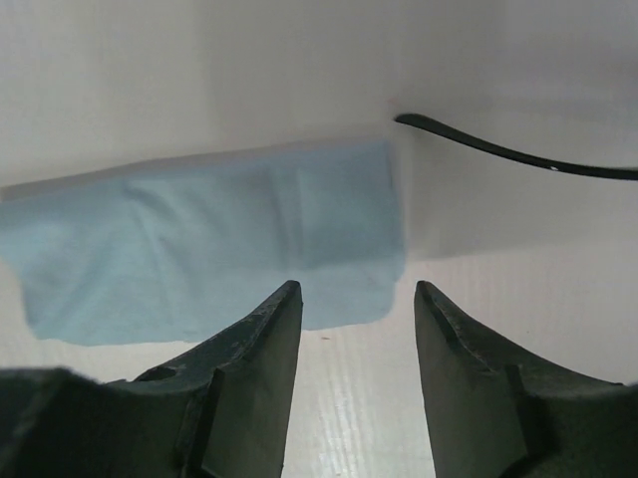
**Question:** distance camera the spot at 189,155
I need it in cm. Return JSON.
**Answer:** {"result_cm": 15.2}

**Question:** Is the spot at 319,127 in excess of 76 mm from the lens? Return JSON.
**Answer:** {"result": true}

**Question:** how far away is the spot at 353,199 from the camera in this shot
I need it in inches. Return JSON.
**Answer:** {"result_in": 6.1}

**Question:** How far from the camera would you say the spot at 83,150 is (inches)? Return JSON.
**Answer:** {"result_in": 6.0}

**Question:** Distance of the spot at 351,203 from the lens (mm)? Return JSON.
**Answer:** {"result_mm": 155}

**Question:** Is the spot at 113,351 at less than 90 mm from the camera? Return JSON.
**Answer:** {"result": false}

